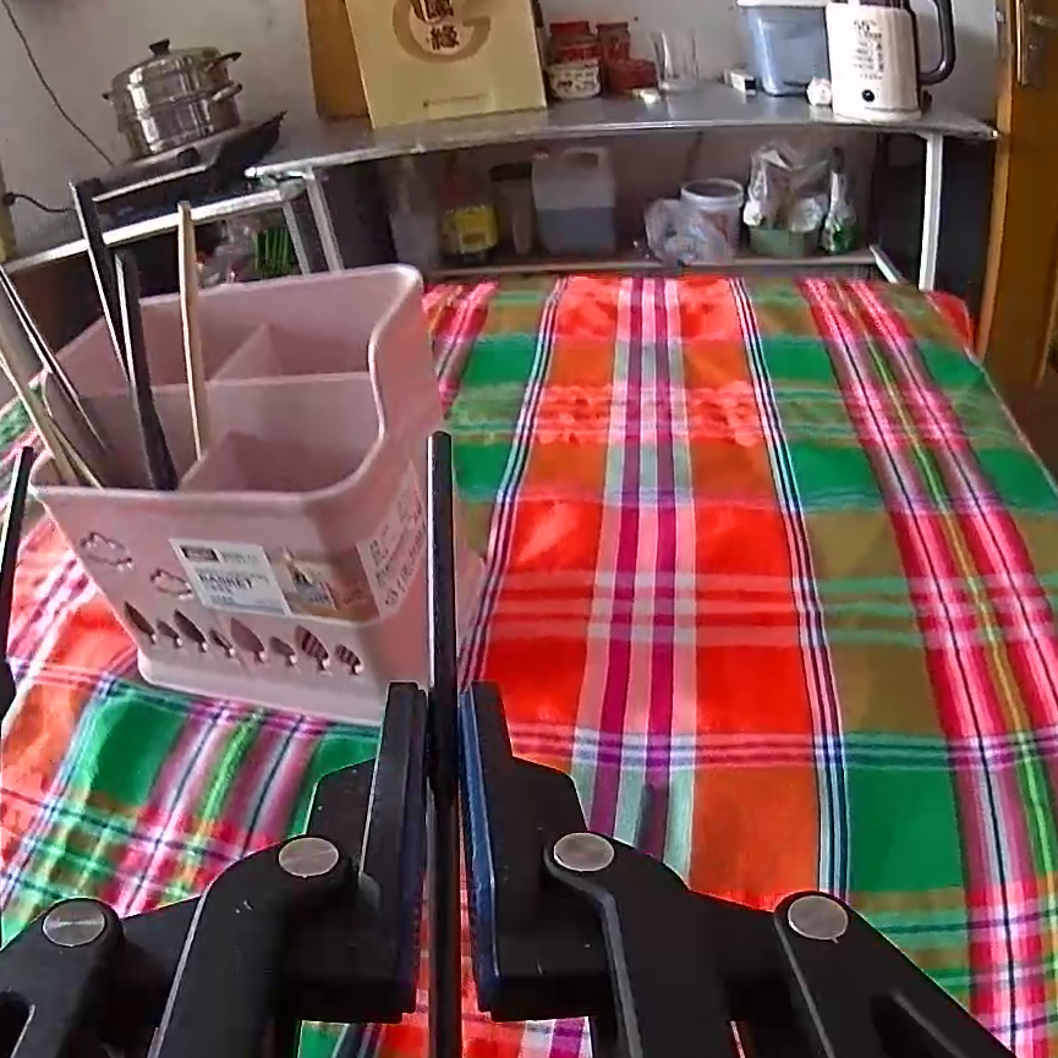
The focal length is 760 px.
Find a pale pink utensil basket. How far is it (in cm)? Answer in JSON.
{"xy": [272, 582], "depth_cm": 24.6}
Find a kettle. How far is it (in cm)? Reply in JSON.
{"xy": [870, 25], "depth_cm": 75.9}
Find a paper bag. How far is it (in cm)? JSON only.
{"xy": [442, 20], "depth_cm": 106.0}
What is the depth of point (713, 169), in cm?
132.8
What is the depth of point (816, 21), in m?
0.931
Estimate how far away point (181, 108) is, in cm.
120.3
